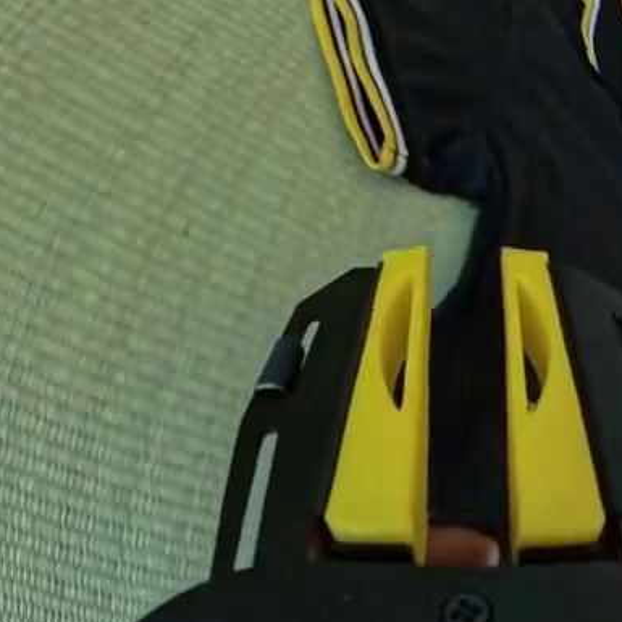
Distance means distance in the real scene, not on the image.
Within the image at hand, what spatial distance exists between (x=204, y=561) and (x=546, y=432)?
5.69 inches

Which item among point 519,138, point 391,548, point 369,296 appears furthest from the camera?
point 519,138

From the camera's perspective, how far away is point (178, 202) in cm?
17.5

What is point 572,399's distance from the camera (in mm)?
71

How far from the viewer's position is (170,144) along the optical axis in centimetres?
17.5

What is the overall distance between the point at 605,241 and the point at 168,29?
304mm

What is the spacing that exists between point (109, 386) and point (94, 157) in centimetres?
8.2

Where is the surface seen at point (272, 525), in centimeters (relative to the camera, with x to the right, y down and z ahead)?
(-0.8, 3.4, 7.0)

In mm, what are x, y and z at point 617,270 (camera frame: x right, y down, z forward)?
(222, -28, 280)

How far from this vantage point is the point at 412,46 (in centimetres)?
21.9

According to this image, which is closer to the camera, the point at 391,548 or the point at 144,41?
the point at 391,548

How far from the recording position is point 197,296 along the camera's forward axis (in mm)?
175

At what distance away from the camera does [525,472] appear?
64mm

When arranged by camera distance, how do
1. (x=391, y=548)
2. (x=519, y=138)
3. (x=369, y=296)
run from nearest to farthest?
(x=391, y=548)
(x=369, y=296)
(x=519, y=138)

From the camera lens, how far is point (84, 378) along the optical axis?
15.6 cm

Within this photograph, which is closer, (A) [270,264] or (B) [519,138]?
(A) [270,264]

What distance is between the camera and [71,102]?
16.0 centimetres

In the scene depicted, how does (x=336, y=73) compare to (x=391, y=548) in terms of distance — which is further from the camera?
(x=336, y=73)

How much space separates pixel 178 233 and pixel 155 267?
15mm

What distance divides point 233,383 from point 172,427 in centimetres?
2.8

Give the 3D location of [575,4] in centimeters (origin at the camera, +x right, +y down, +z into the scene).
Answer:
(21.4, -27.4, 29.4)

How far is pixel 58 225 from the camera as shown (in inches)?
6.16

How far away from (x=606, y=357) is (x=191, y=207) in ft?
0.505
